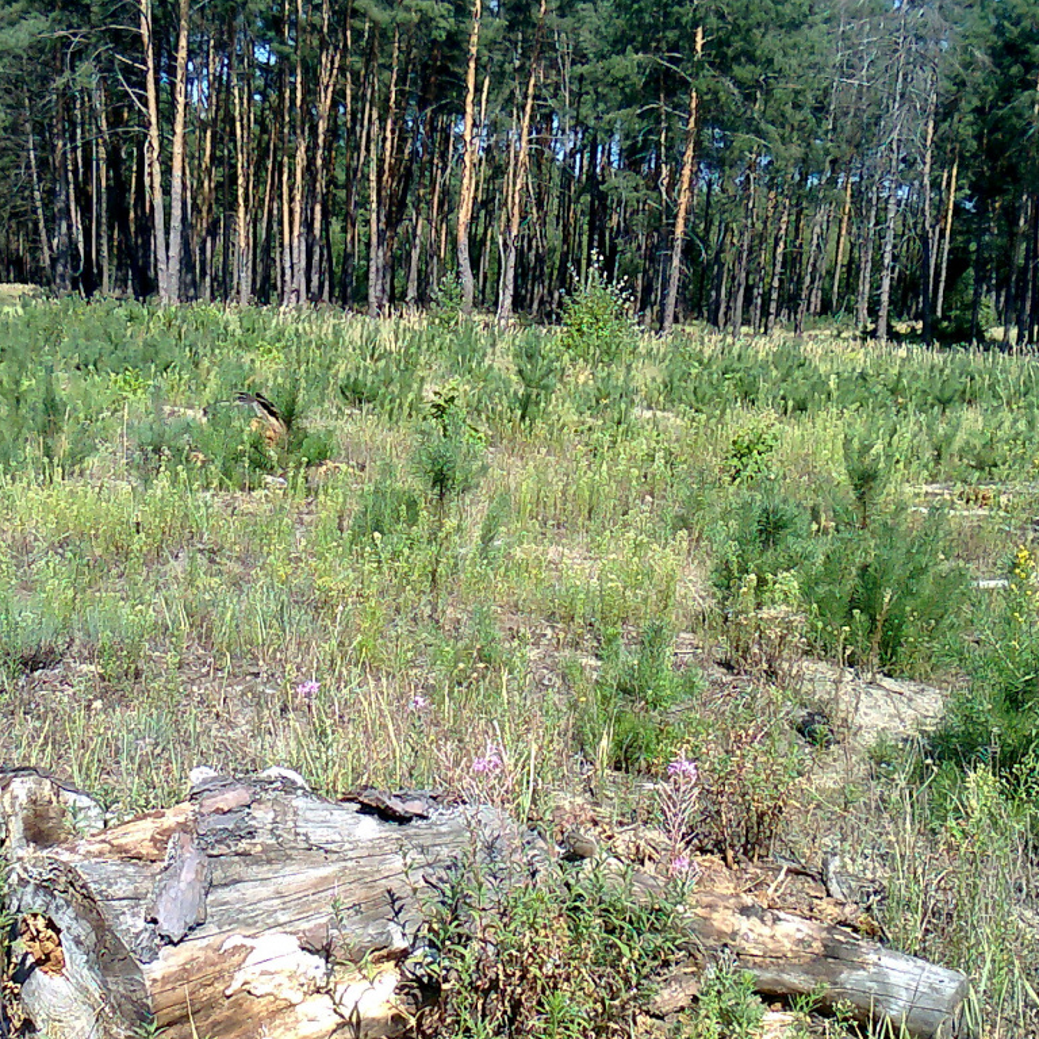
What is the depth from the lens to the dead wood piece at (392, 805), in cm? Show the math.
Edges: (339, 797), (433, 809)
Real size parallel to the image plane ≈ 24.0 cm
Size in the image = √((433 − 339)² + (809 − 797)²) = 95 px
Focal length ≈ 1200 px
Depth = focal length × real size ÷ size in the image = 1200 × 24.0 ÷ 95 = 303.2 cm
